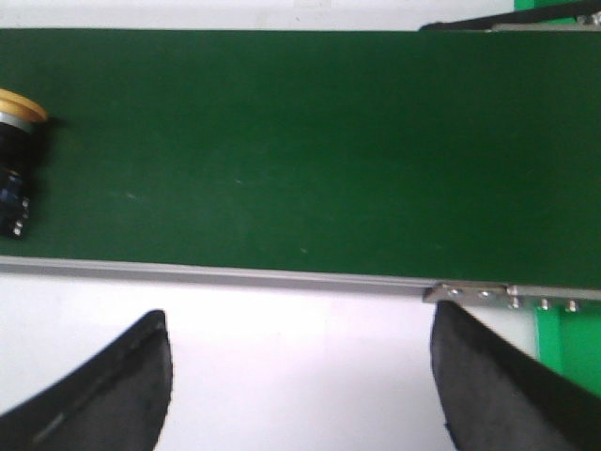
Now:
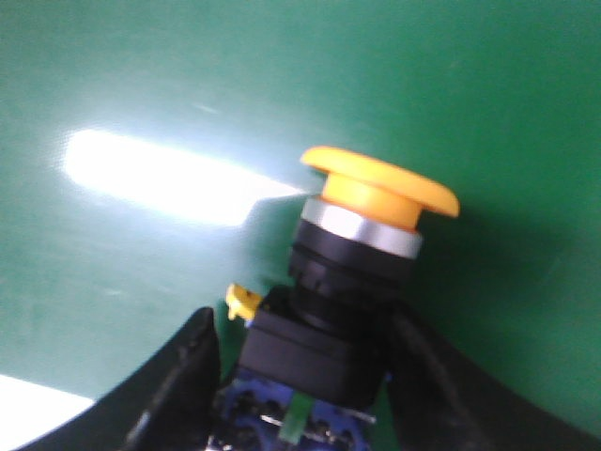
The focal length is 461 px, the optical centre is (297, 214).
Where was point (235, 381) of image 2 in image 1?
on the gripper
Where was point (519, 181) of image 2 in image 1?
[289, 119]
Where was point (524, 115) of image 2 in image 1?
[285, 91]
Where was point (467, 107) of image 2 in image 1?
[260, 93]
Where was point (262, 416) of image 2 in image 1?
on the gripper
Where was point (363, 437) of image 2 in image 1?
on the gripper
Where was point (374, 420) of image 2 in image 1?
on the gripper
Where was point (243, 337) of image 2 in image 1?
on the gripper
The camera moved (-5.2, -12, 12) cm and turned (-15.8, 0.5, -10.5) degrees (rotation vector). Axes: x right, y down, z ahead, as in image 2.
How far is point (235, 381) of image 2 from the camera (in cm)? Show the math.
Match in image 1: it moves with the camera, so can't triangulate
Depth ≈ 7.9 cm
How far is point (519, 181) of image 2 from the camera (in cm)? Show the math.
Match in image 1: (289, 119)
Lens distortion: small
With the camera's turn undone = (289, 119) rotated by (15.8, -0.5, 10.5) degrees = (316, -25)
Shift in y = -25 - 181 = -206 px
Pixels from centre = -25 - 214 = -239 px
Depth = (focal length · move down - pixels from centre · move ahead) / shift = (461 · (-12) - (-239) · 12) / (-206) = (-5532 - (-2868)) / (-206) = -2664 / (-206) = 12.9 cm
